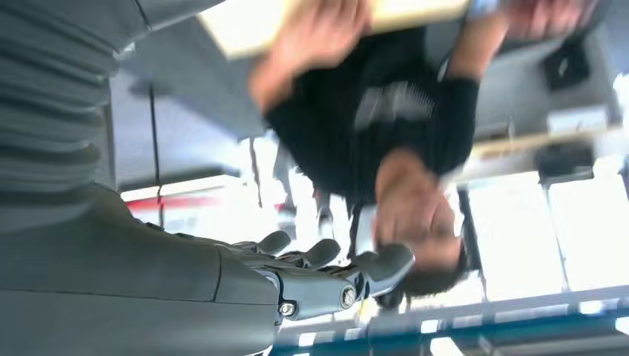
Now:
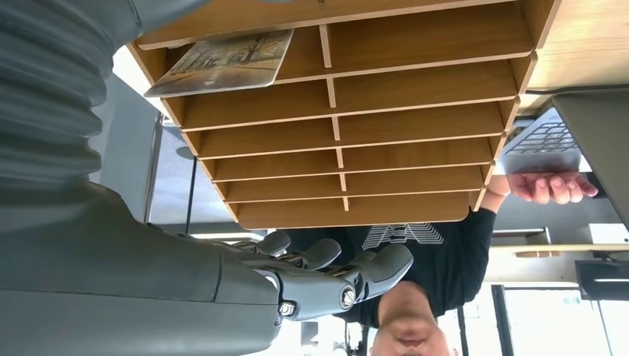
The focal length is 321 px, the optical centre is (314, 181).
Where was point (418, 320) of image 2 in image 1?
[418, 182]
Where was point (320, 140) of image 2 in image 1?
out of view
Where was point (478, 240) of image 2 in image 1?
[466, 106]
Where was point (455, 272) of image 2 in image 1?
[446, 140]
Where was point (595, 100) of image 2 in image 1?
out of view
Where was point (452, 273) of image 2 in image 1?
[443, 141]
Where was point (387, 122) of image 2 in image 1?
out of view
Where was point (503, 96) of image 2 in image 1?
out of view
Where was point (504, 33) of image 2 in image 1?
out of view
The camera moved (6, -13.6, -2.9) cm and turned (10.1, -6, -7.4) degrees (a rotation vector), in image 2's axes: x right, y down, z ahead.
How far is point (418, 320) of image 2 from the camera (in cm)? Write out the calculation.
In image 1: (418, 182)
Lens distortion: small
With the camera's turn undone = (418, 182) rotated by (-10.1, 6, 7.4) degrees = (454, 257)
Parallax in y = 257 - 320 = -63 px
Pixels from centre = 257 - 181 = 76 px
Depth = (focal length * move down - pixels from centre * move ahead) / parallax = (321 * (-13.6) - 76 * (-2.9)) / (-63) = (-4365.6 - (-220.4)) / (-63) = -4145.2 / (-63) = 65.8 cm
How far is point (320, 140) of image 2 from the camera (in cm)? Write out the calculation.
In image 1: out of view, so can't triangulate
Estimated depth: about 20.5 cm
